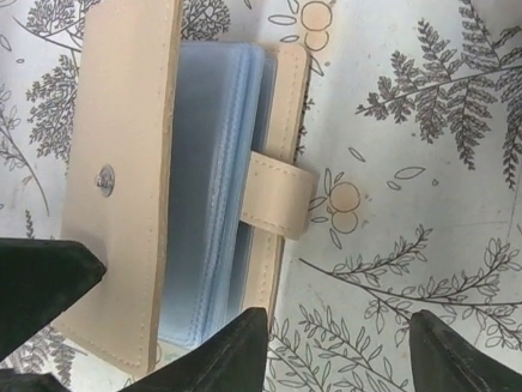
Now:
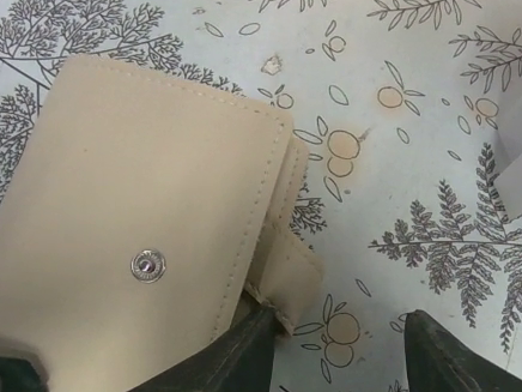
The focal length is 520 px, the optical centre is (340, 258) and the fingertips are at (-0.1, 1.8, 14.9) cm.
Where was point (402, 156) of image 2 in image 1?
[375, 7]
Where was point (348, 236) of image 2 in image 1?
[335, 108]
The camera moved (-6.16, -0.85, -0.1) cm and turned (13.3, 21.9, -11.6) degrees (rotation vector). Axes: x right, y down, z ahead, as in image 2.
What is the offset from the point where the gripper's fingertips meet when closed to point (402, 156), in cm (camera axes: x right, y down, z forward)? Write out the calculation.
Same point in image 1: (375, 7)
Lens distortion: small
Corrected for the turn = (375, 7) rotated by (-13.3, -21.9, 11.6) degrees = (213, 130)
Disparity in x = 213 − 402 = -189 px
Pixels from centre = 213 − 340 = -127 px
Depth = (focal length × move right − pixels from centre × move ahead) / disparity = (520 × (-6.16) − (-127) × (-0.1)) / (-189) = (-3203.2 − 12.7) / (-189) = -3215.9 / (-189) = 17.0 cm
Right of the camera = (x − centre x) × depth / focal length = (402 − 340) × 17.0 / 520 = 2.0 cm
Down from the camera = (y − centre y) × depth / focal length = (156 − 258) × 17.0 / 520 = -3.3 cm
Offset = (right, down, depth) − fingertips = (2.0, -3.3, 17.0) − (-0.1, 1.8, 14.9) = (2.1, -5.1, 2.1) cm
Would the fingertips close on that exact spot? no
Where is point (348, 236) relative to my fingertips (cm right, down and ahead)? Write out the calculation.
Same point in image 1: (335, 108)
Lens distortion: small
Corrected for the turn = (335, 108) rotated by (-13.3, -21.9, 11.6) degrees = (150, 209)
Disparity in x = 150 − 348 = -198 px
Pixels from centre = 150 − 340 = -190 px
Depth = (focal length × move right − pixels from centre × move ahead) / disparity = (520 × (-6.16) − (-190) × (-0.1)) / (-198) = (-3203.2 − 19) / (-198) = -3222.2 / (-198) = 16.3 cm
Right of the camera = (x − centre x) × depth / focal length = (348 − 340) × 16.3 / 520 = 0.3 cm
Down from the camera = (y − centre y) × depth / focal length = (236 − 258) × 16.3 / 520 = -0.7 cm
Offset = (right, down, depth) − fingertips = (0.3, -0.7, 16.3) − (-0.1, 1.8, 14.9) = (0.4, -2.5, 1.4) cm
Would the fingertips close on that exact spot? no
